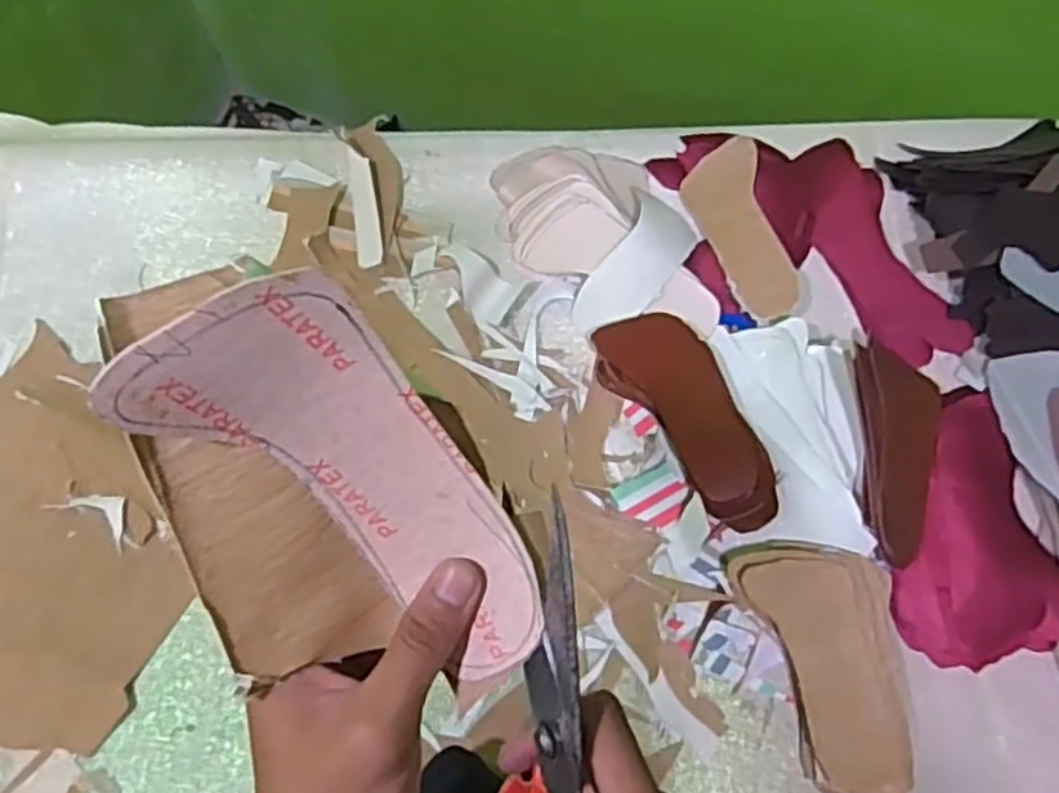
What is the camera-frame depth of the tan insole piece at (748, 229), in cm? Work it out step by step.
Opposite edges: (712, 151), (769, 322)
True size across the line of sight ≈ 16.2 cm
Size in the image = √((769 - 712)² + (322 - 151)²) = 180 px
Focal length ≈ 860 px
Depth = focal length × true size / size in the image = 860 × 16.2 / 180 = 77.4 cm
